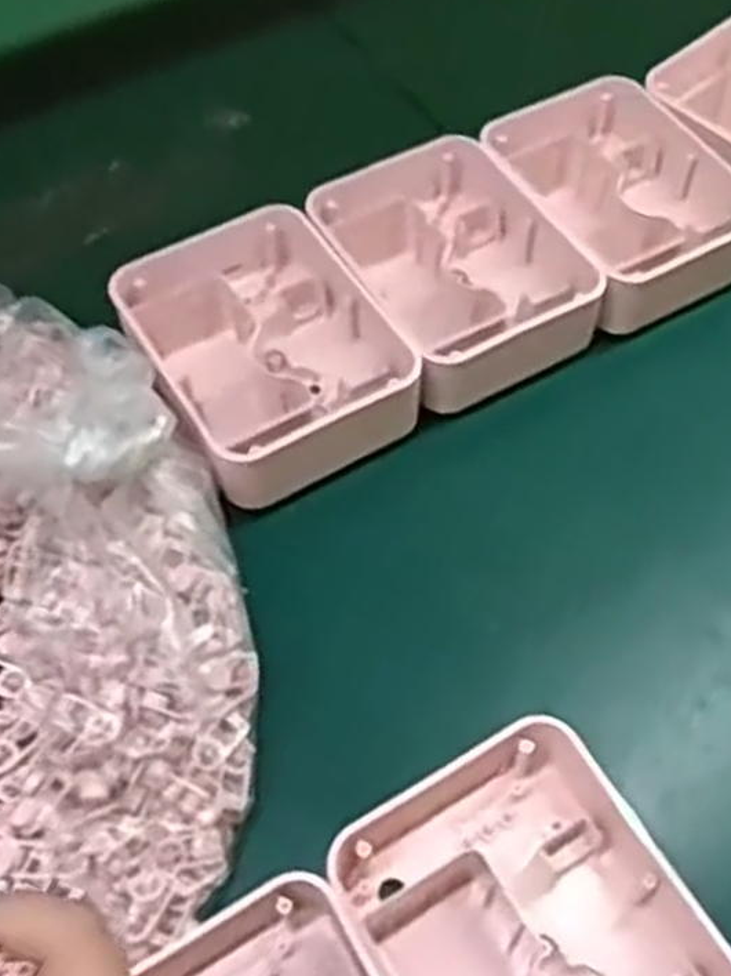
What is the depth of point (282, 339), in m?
0.480
